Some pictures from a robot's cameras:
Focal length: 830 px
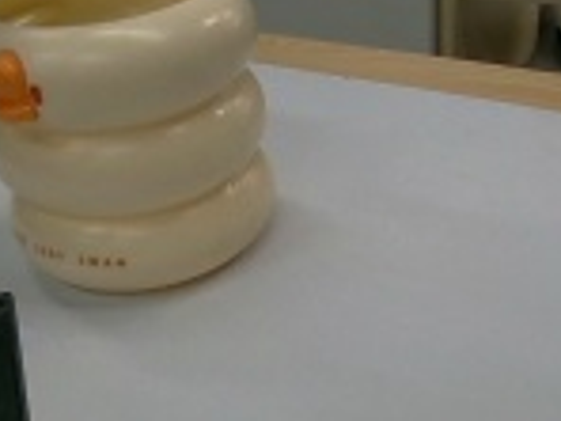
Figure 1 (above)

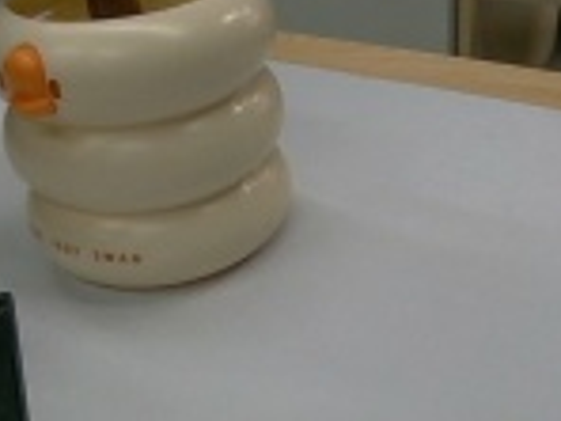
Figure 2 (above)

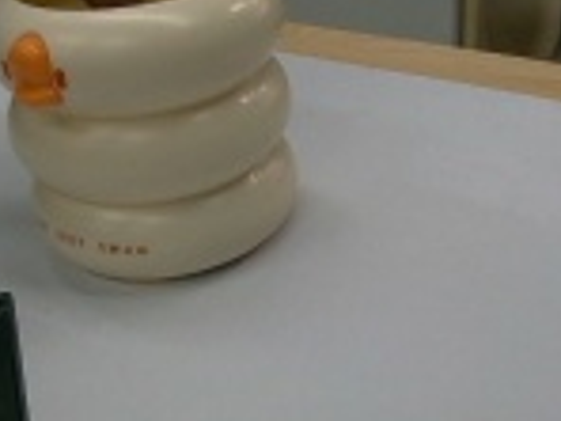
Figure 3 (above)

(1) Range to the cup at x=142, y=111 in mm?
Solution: 268
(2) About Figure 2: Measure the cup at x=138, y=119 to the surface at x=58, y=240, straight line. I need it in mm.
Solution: 62
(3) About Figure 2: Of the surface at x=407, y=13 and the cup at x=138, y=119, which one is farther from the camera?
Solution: surface at x=407, y=13
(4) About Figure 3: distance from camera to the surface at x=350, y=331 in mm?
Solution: 272
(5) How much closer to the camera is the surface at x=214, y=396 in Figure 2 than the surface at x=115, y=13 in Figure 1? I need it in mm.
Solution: 71
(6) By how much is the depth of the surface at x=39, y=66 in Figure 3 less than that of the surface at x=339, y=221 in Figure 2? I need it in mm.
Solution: 81
